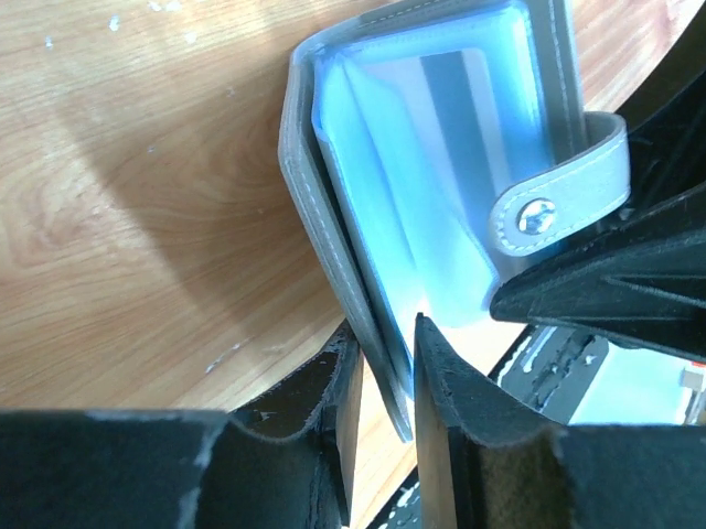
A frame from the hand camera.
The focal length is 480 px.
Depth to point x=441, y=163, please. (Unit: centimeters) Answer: Maybe 13 cm.
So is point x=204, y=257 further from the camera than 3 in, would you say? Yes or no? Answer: Yes.
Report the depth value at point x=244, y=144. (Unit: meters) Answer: It's roughly 0.14 m from the lens.
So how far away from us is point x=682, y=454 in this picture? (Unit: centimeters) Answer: 3 cm.
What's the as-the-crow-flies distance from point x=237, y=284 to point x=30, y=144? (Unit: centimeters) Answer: The distance is about 6 cm.
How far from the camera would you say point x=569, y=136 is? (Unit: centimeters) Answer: Estimated at 12 cm.
